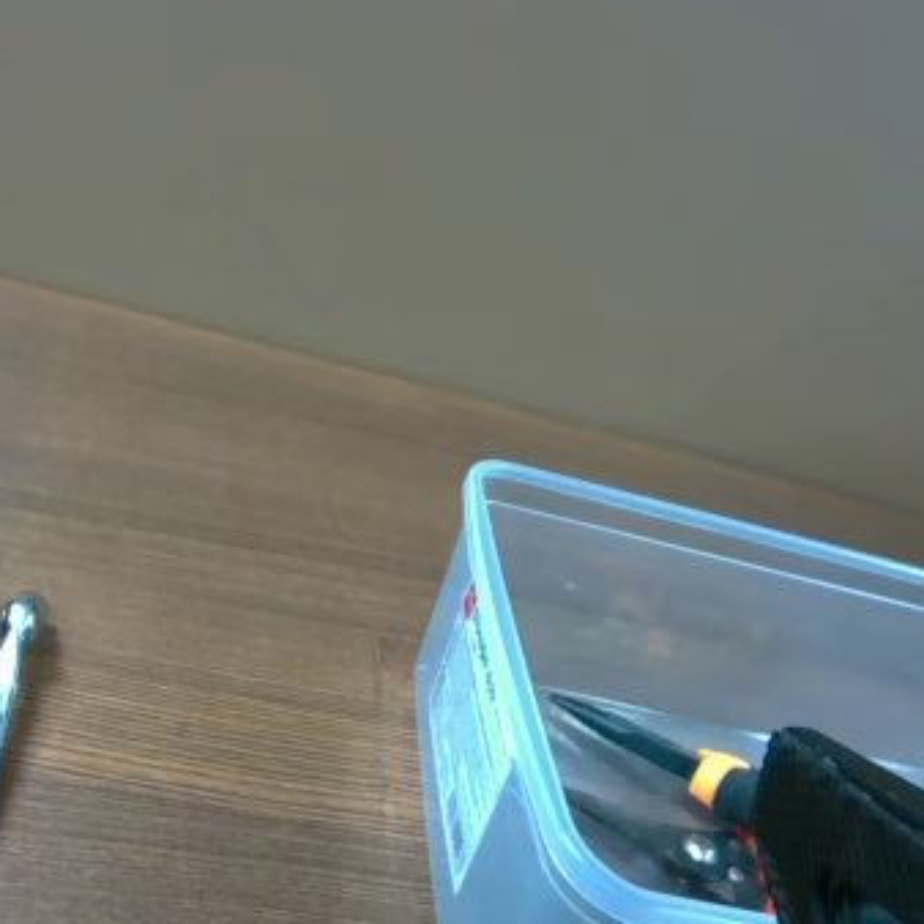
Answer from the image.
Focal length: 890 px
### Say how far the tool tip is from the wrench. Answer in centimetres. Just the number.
25

